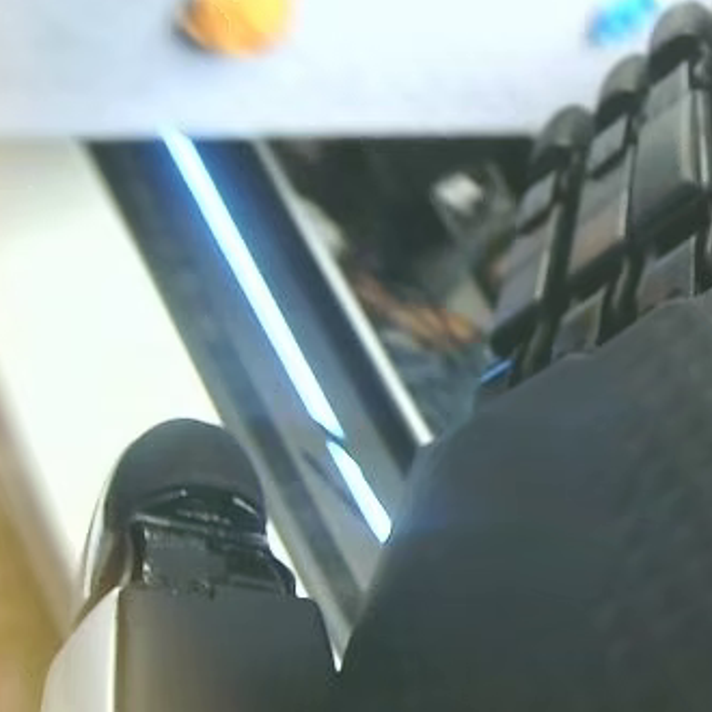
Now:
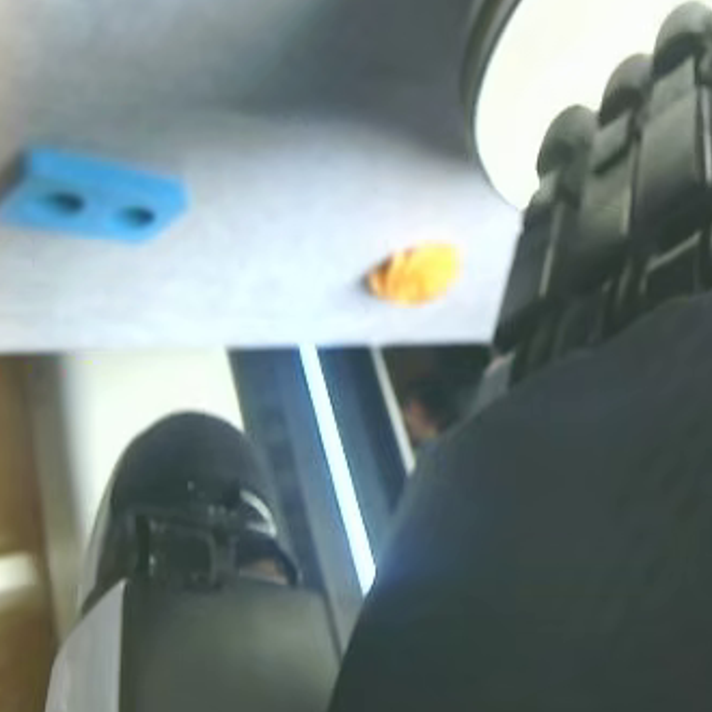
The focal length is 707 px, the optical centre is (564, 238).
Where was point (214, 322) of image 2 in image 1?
[7, 97]
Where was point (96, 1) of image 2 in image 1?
out of view
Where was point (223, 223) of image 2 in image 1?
out of view
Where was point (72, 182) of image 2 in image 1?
out of view
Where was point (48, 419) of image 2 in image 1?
out of view
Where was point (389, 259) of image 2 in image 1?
out of view
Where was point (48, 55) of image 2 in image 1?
out of view
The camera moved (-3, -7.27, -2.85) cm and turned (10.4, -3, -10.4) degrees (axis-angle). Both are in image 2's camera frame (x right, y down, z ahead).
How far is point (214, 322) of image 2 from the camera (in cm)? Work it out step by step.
Same point in image 1: (7, 97)
Lens distortion: small
Corrected for the turn = (7, 97) rotated by (-10.4, 3, 10.4) degrees = (101, 141)
Shift in y = 141 - 322 = -181 px
Pixels from centre = 141 - 238 = -97 px
Depth = (focal length · move down - pixels from centre · move ahead) / shift = (707 · (-7.27) - (-97) · (-2.85)) / (-181) = (-5139.89 - 276.45) / (-181) = -5416.34 / (-181) = 29.9 cm
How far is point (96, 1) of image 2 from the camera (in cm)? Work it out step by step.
Same point in image 1: out of view, so can't triangulate
Estimated depth ≈ 15.0 cm
